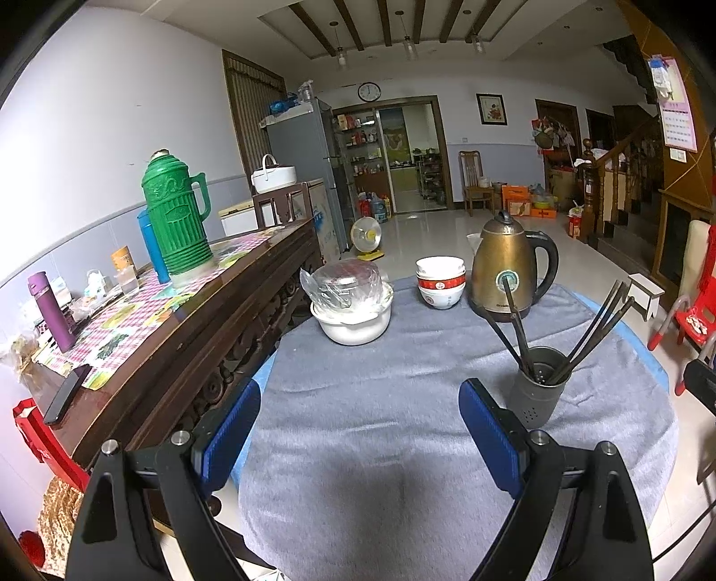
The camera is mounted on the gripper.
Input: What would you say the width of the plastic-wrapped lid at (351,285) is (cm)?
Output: 15.2 cm
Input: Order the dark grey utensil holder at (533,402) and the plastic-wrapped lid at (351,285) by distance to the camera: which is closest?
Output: the dark grey utensil holder
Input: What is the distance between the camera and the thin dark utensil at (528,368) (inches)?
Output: 11.9 in
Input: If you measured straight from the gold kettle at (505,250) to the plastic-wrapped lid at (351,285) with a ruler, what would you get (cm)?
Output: 33.2 cm
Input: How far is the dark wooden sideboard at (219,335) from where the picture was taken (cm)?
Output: 48.8 cm
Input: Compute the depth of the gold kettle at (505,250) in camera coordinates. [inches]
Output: 20.0 in
